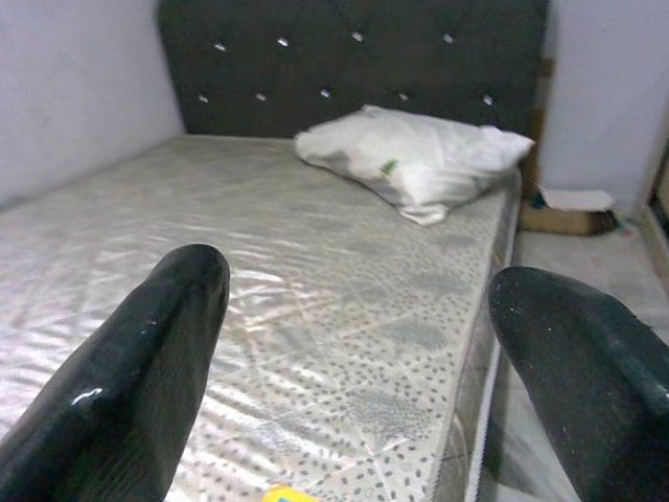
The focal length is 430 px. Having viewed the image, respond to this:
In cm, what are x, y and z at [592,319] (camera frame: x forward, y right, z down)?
(7.1, 4.3, 1.2)

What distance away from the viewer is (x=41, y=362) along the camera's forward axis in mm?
638

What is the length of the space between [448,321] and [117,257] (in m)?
0.69

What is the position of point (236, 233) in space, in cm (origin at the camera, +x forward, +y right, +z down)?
(95.7, -22.5, -3.6)

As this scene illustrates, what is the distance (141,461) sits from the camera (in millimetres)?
65

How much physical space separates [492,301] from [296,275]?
70.4 centimetres

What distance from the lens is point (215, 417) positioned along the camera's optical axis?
0.53 meters

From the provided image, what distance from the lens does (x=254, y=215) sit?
1027 mm

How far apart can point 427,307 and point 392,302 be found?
0.06 m

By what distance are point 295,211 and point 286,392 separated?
21.73 inches

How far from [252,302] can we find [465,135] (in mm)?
644

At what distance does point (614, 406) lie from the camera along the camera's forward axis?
6.4 cm

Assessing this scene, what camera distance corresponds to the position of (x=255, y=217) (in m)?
1.03

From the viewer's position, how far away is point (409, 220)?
959 millimetres

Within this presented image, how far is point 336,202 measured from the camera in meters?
1.07

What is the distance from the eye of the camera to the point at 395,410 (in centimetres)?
52.9

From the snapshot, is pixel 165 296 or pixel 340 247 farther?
pixel 340 247

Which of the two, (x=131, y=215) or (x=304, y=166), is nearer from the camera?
(x=131, y=215)

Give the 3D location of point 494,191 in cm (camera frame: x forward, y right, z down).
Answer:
(104.8, 39.0, -14.3)

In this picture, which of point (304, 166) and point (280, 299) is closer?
point (280, 299)

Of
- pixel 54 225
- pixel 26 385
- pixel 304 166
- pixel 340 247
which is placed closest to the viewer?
pixel 26 385

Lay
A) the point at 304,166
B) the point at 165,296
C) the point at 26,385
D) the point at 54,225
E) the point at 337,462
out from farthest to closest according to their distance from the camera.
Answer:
the point at 304,166, the point at 54,225, the point at 26,385, the point at 337,462, the point at 165,296

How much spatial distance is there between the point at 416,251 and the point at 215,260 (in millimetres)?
771
